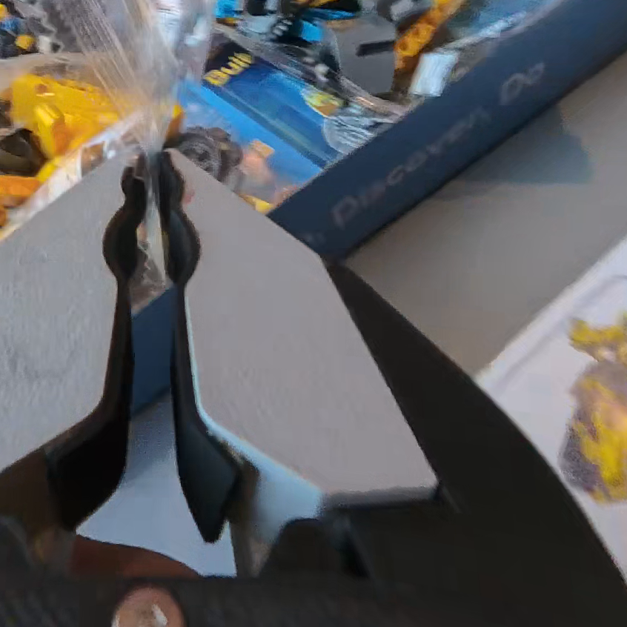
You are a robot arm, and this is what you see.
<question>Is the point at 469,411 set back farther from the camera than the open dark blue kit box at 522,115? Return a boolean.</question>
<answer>False</answer>
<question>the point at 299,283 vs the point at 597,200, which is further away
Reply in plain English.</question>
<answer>The point at 597,200 is further away.</answer>
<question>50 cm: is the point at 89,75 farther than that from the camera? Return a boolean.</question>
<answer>False</answer>
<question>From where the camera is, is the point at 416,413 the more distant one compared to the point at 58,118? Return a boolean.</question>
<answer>False</answer>
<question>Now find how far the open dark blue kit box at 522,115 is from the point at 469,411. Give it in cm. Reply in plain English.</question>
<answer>The distance is about 19.0 cm.</answer>
